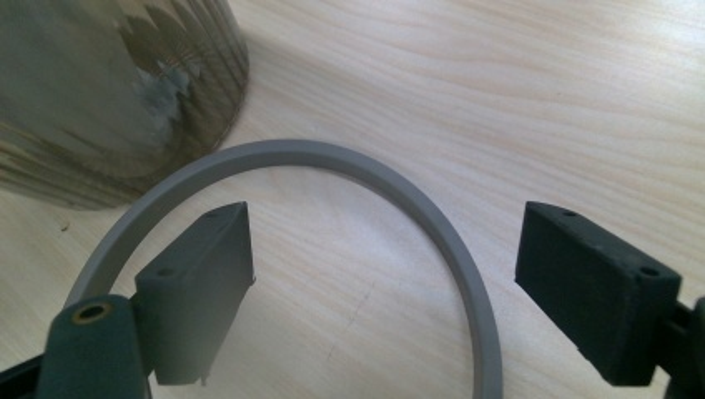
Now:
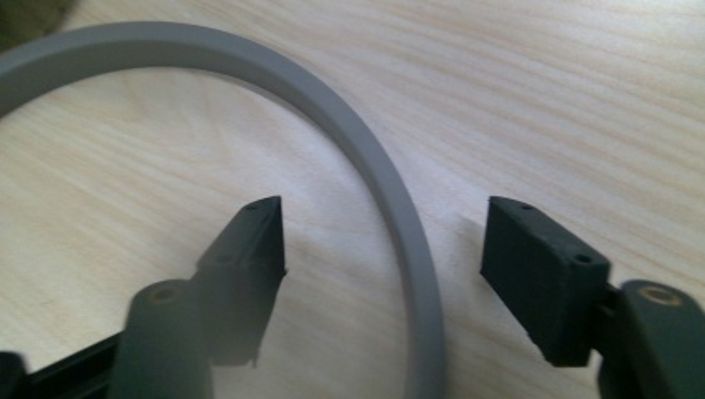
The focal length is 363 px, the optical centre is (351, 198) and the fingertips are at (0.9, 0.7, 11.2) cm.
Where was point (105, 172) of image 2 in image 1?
[259, 237]
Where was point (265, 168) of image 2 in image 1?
[370, 240]
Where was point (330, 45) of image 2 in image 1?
[414, 154]
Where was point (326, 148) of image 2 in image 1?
[413, 227]
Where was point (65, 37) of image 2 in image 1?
[223, 153]
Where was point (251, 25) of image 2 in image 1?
[358, 139]
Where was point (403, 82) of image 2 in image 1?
[467, 182]
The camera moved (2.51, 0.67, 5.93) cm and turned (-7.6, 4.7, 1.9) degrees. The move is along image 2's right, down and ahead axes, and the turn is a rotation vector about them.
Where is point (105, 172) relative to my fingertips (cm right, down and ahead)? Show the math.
Match in image 1: (259, 237)
Lens distortion: small
With the camera's turn undone = (259, 237) rotated by (7.6, -4.7, -1.9) degrees = (228, 193)
Parallax in x = 228 - 105 = 123 px
Pixels from centre = 228 - 351 = -123 px
Depth = (focal length * move right - pixels from centre * move ahead) / parallax = (363 * 2.51 - (-123) * 5.93) / 123 = (911.13 - (-729.39)) / 123 = 1640.52 / 123 = 13.3 cm
Right of the camera = (x - centre x) * depth / focal length = (105 - 351) * 13.3 / 363 = -9.0 cm
Down from the camera = (y - centre y) * depth / focal length = (172 - 198) * 13.3 / 363 = -1.0 cm
Offset = (right, down, depth) - fingertips = (-9.0, -1.0, 13.3) - (0.9, 0.7, 11.2) = (-9.9, -1.7, 2.1) cm
Would the fingertips close on that exact spot? no
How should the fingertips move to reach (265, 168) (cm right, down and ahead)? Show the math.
Match in image 1: (370, 240)
Lens distortion: small
With the camera's turn undone = (370, 240) rotated by (7.6, -4.7, -1.9) degrees = (341, 191)
Parallax in x = 341 - 265 = 76 px
Pixels from centre = 341 - 351 = -10 px
Depth = (focal length * move right - pixels from centre * move ahead) / parallax = (363 * 2.51 - (-10) * 5.93) / 76 = (911.13 - (-59.3)) / 76 = 970.43 / 76 = 12.8 cm
Right of the camera = (x - centre x) * depth / focal length = (265 - 351) * 12.8 / 363 = -3.0 cm
Down from the camera = (y - centre y) * depth / focal length = (168 - 198) * 12.8 / 363 = -1.1 cm
Offset = (right, down, depth) - fingertips = (-3.0, -1.1, 12.8) - (0.9, 0.7, 11.2) = (-3.9, -1.8, 1.6) cm
Would the fingertips close on that exact spot? no
